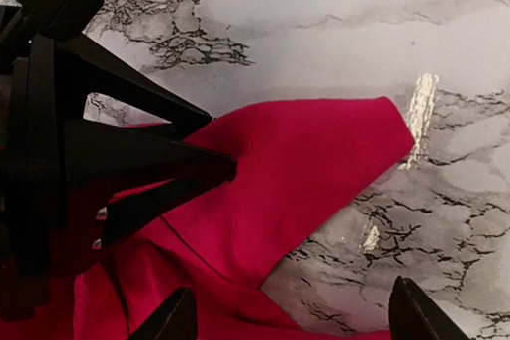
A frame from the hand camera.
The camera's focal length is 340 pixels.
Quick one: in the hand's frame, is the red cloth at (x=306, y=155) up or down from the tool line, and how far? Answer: 0.021 m up
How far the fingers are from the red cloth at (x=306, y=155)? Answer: 0.057 m
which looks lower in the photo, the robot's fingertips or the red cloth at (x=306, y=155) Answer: the robot's fingertips
